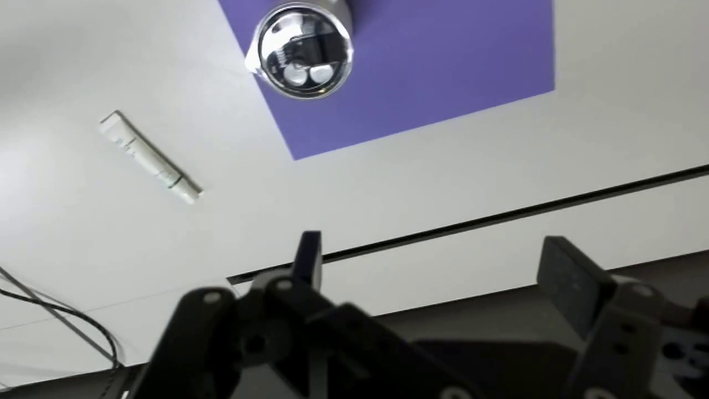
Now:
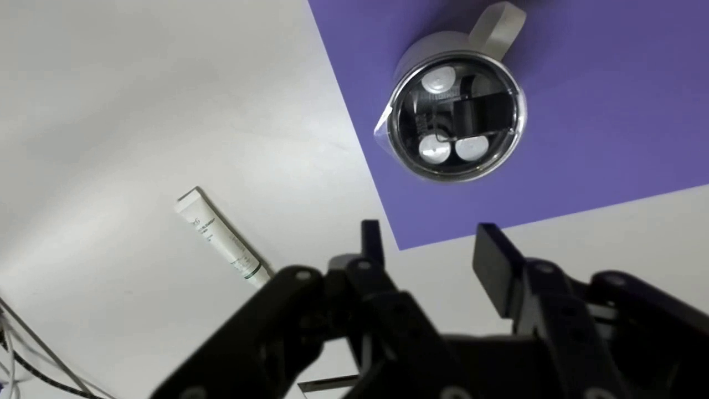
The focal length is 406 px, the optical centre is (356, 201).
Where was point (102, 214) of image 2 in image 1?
[31, 137]
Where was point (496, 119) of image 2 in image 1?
[333, 53]
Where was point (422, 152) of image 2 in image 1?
[286, 76]
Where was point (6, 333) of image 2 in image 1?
out of view
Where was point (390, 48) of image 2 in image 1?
out of view
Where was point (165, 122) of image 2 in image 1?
[79, 53]
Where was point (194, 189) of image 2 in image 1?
[114, 113]
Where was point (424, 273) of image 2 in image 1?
[315, 177]
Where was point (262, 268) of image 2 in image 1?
[183, 179]
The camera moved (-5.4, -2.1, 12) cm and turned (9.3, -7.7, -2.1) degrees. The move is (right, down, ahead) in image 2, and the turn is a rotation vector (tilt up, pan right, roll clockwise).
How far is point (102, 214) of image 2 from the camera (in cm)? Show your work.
In image 1: (31, 137)
Lens distortion: small
Corrected for the turn = (31, 137) rotated by (-9.3, 7.7, 2.1) degrees = (117, 196)
Disparity in y = 196 - 214 = -18 px
Pixels from centre = 196 - 201 = -5 px
Depth = (focal length * move down - pixels from centre * move ahead) / disparity = (406 * (-2.1) - (-5) * 12) / (-18) = (-852.6 - (-60)) / (-18) = -792.6 / (-18) = 44.0 cm
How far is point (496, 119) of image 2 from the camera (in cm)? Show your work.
In image 1: (333, 53)
Lens distortion: small
Corrected for the turn = (333, 53) rotated by (-9.3, 7.7, 2.1) degrees = (392, 124)
Disparity in x = 392 - 496 = -104 px
Pixels from centre = 392 - 356 = 36 px
Depth = (focal length * move right - pixels from centre * move ahead) / disparity = (406 * (-5.4) - 36 * 12) / (-104) = (-2192.4 - 432) / (-104) = -2624.4 / (-104) = 25.2 cm
